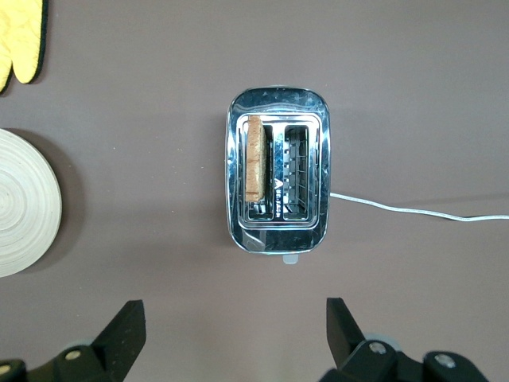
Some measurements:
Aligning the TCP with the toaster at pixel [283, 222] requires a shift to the right.
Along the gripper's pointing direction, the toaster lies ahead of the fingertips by 300 mm.
